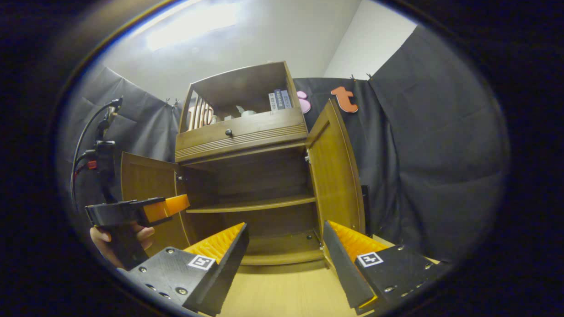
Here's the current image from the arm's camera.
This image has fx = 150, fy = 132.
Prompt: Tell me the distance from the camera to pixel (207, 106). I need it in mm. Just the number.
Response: 874

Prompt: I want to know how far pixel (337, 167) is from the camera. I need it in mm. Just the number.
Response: 279

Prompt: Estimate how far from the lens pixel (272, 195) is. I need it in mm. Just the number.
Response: 784

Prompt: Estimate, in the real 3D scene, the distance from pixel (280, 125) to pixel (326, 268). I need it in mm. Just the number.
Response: 673

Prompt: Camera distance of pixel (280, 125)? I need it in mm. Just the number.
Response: 522

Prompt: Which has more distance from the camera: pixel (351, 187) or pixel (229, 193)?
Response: pixel (229, 193)

